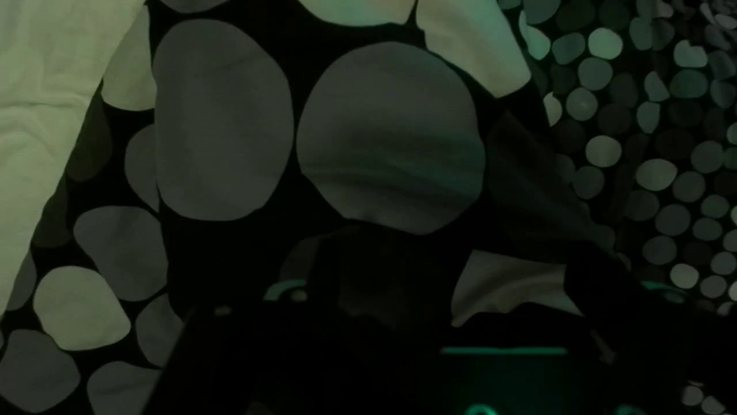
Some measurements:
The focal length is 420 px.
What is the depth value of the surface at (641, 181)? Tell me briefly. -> The surface at (641, 181) sits about 38.0 cm away.
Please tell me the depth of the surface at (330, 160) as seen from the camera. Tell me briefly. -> 25.6 cm.
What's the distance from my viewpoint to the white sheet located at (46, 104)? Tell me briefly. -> Roughly 40.4 cm.
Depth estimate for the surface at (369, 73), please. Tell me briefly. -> Maybe 25.0 cm.
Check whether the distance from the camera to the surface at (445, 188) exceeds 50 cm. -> Nope.
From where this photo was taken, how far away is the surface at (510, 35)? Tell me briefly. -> 28.8 cm or so.
